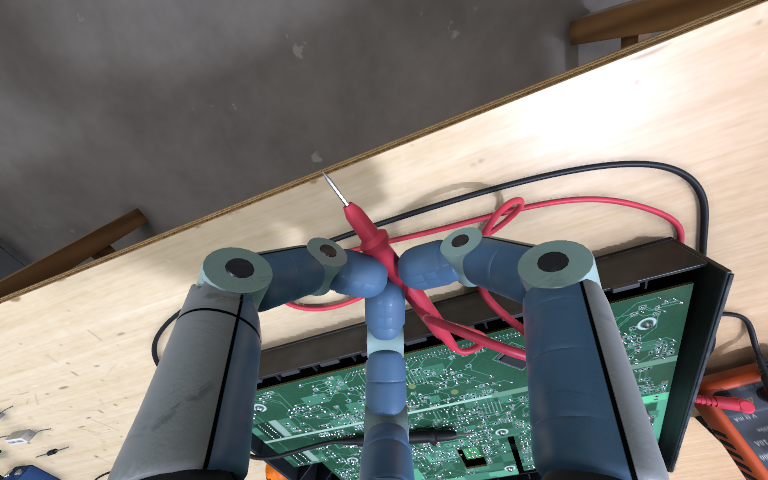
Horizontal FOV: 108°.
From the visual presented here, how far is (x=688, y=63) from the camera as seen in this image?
127 mm

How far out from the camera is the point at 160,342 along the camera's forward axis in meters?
0.224

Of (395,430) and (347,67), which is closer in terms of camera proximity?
(395,430)

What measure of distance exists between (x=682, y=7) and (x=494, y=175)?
2.052ft

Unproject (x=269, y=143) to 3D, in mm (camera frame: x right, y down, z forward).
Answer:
(-360, -304, 879)

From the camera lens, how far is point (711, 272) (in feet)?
0.495

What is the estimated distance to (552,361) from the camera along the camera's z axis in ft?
0.180

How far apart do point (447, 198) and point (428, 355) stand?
10.7 cm

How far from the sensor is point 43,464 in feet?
1.098

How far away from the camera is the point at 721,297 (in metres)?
0.151

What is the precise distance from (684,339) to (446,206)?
0.186 m

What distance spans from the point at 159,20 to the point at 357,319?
0.987 meters

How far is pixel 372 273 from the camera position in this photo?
11.0 cm

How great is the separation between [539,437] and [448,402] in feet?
0.638

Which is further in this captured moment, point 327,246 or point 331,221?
point 331,221

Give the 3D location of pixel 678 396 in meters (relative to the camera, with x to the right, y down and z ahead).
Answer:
(0.222, 0.118, 0.211)

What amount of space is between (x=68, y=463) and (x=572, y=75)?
0.613 meters

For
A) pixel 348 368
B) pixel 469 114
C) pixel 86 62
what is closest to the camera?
pixel 469 114

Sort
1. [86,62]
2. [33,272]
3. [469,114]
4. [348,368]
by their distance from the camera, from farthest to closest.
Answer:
[86,62] > [33,272] > [348,368] > [469,114]

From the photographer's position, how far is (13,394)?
261 millimetres

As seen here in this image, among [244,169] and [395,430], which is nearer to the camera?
[395,430]

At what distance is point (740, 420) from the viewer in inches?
8.29

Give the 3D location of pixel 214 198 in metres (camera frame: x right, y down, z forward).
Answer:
(-0.590, -0.145, 0.974)
